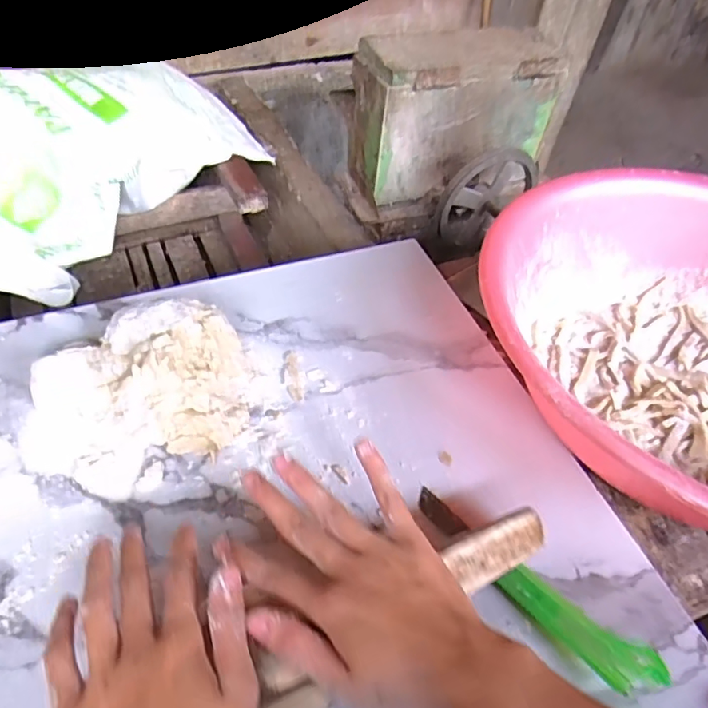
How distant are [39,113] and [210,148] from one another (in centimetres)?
26.9

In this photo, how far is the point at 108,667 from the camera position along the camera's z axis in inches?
11.36

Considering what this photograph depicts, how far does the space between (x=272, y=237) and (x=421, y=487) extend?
3.033 ft

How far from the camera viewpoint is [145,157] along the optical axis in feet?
2.960

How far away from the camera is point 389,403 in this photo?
0.489 m

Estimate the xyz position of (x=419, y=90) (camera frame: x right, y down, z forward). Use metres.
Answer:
(0.101, -0.408, 0.848)

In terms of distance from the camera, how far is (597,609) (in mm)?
382

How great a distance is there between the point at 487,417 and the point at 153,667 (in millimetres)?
312

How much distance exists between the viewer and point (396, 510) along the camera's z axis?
345 mm

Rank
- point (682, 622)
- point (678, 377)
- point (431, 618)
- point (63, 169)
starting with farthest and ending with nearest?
1. point (63, 169)
2. point (678, 377)
3. point (682, 622)
4. point (431, 618)

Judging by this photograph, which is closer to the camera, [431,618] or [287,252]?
[431,618]

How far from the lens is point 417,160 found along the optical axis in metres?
0.952

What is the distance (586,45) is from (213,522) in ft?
6.044

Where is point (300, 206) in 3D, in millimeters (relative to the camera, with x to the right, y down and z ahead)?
(-106, -293, 1089)

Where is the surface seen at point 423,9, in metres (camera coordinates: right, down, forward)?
(0.211, -1.037, 1.651)

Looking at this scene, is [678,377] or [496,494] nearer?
[496,494]

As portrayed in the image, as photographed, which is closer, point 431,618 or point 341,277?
point 431,618

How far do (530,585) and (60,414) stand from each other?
38.5 centimetres

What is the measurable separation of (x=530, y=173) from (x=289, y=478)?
31.51 inches

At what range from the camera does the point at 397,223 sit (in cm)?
98.3

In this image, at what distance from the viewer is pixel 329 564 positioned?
330 mm

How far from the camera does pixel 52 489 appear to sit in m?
0.418

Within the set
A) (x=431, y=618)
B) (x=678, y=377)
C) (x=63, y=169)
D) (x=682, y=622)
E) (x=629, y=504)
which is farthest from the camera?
(x=63, y=169)
